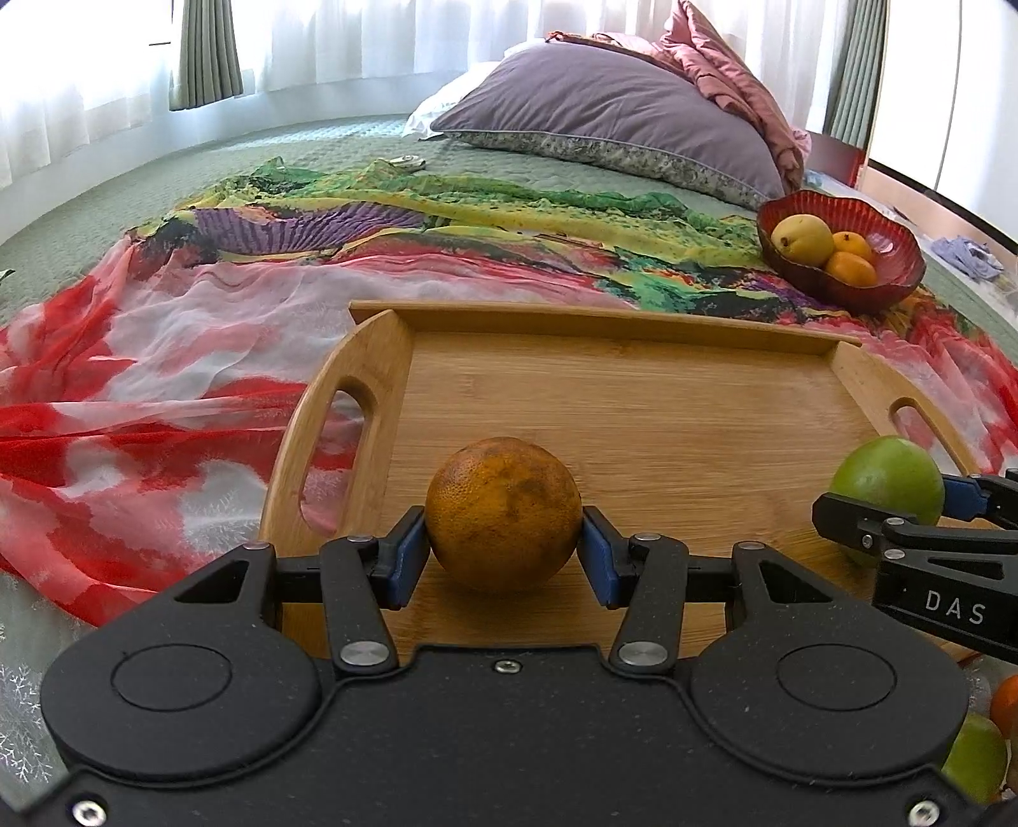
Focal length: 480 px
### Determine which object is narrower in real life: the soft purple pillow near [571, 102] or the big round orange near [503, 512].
the big round orange

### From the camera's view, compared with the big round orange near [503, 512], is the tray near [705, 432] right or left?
right

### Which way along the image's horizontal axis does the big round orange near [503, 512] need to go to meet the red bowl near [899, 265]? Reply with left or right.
right

